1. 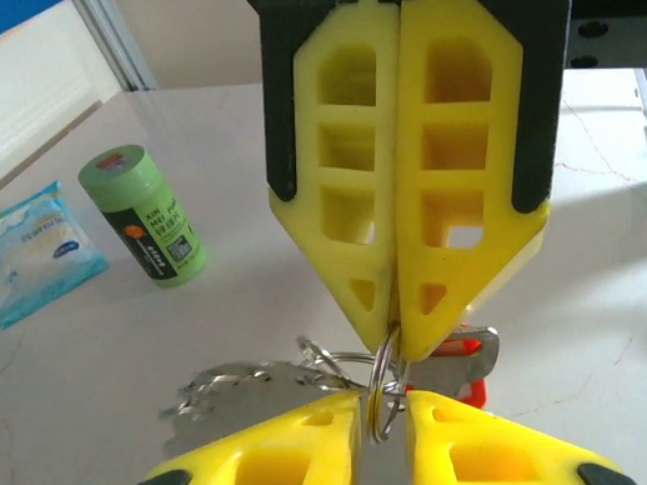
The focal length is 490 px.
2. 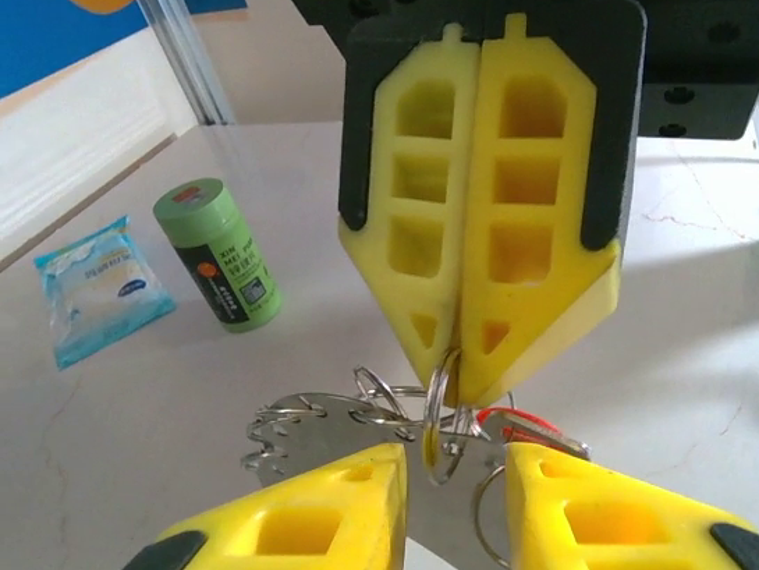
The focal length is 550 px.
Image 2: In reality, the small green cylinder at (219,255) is 4.9 centimetres wide.
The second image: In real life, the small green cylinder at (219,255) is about 11.6 centimetres long.
